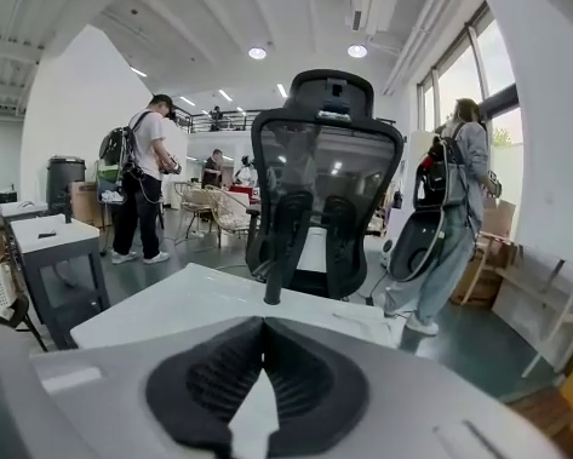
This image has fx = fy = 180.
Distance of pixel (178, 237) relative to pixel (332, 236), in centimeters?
I get 225.6 cm.

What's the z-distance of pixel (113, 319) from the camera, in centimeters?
Depth: 26.1 cm.

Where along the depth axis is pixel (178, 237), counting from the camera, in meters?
Its depth is about 2.203 m.

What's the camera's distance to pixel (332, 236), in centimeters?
I'd say 62.0 cm.

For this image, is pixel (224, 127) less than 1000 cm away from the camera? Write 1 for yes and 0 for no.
1

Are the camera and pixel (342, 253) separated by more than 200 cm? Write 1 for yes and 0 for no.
0

